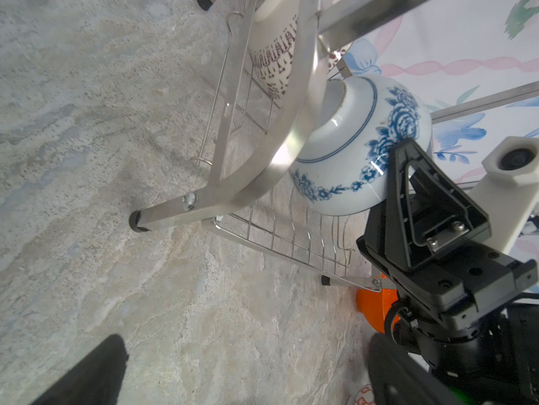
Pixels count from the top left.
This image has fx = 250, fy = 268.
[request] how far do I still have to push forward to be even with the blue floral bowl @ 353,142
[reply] 102 mm.
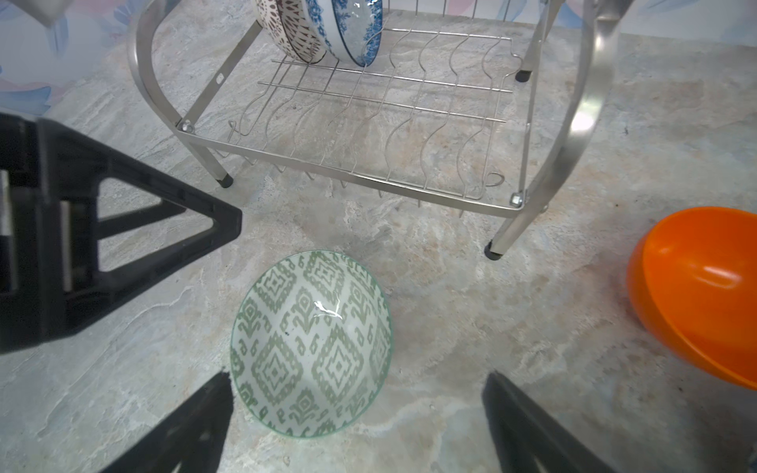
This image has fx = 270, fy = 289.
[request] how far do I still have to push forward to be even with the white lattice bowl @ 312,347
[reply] 111 mm.
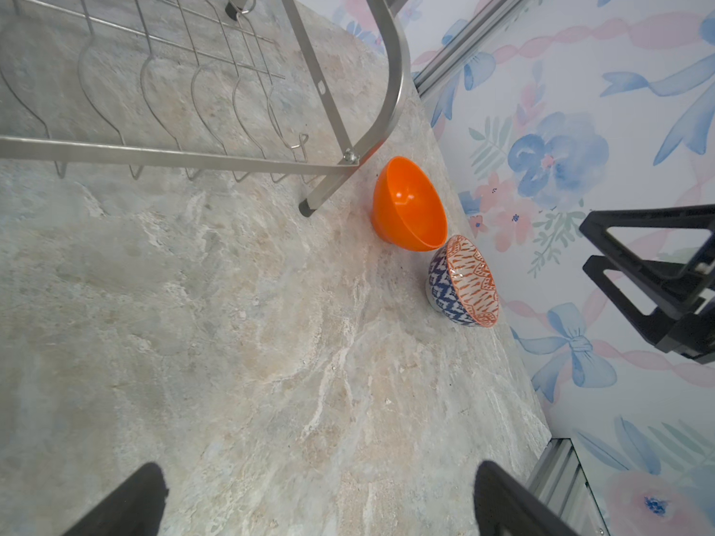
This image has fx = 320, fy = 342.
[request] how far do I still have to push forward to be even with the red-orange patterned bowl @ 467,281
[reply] 356 mm.
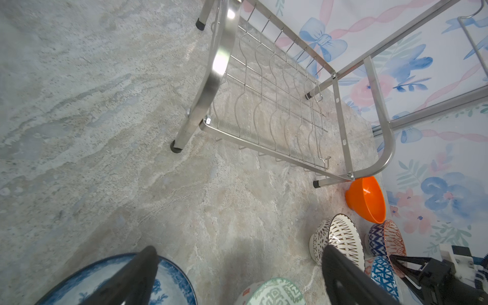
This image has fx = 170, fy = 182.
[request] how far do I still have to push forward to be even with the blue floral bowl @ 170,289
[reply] 41 mm.
